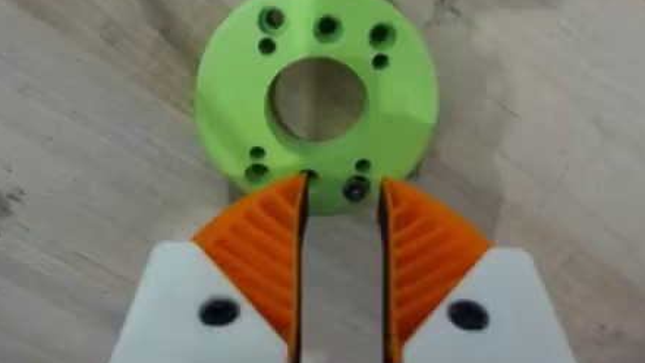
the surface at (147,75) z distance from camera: 20.8 cm
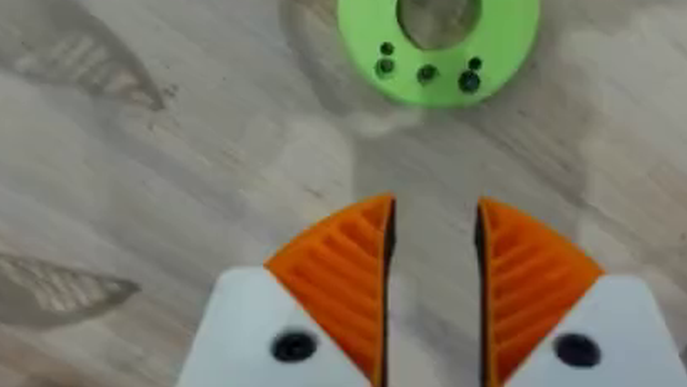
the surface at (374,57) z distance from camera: 27.2 cm
